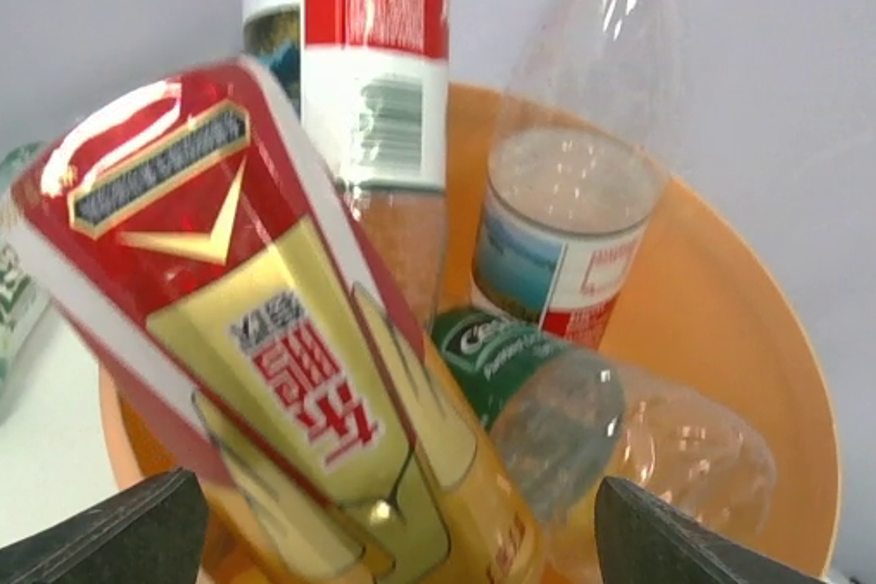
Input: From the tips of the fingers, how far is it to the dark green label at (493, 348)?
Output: 100 millimetres.
